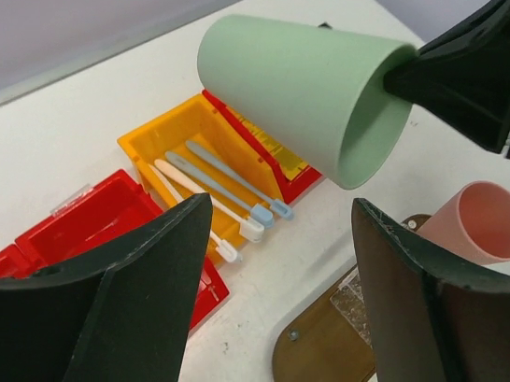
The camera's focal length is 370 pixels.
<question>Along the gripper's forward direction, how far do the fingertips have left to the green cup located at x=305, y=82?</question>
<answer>0.069 m.</answer>
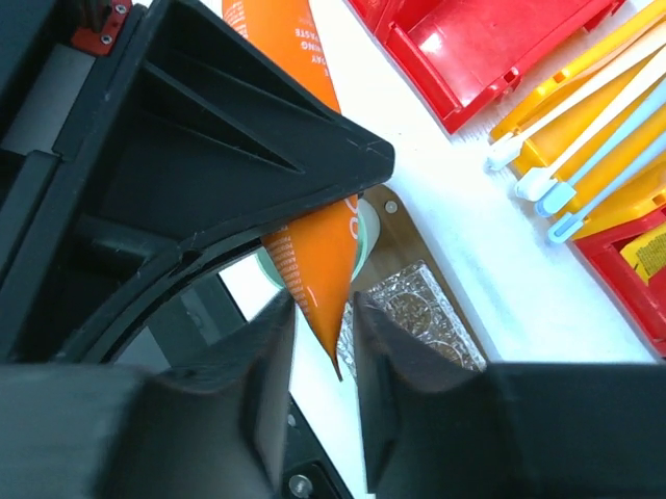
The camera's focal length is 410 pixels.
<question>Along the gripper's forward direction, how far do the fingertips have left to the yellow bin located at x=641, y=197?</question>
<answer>0.140 m.</answer>
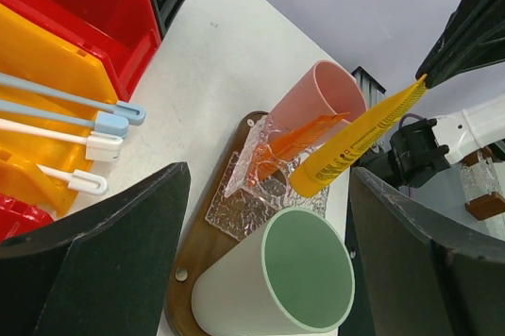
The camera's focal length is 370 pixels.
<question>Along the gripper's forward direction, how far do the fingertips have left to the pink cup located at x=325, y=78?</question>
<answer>0.255 m.</answer>
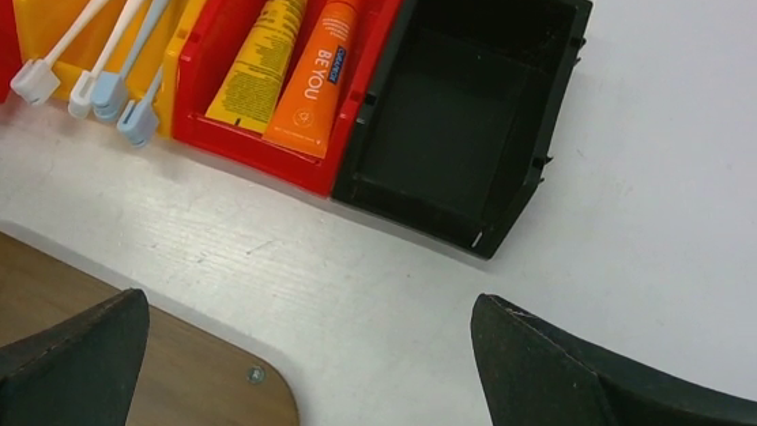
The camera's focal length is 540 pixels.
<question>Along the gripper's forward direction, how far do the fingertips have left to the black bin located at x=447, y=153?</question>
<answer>0.235 m.</answer>
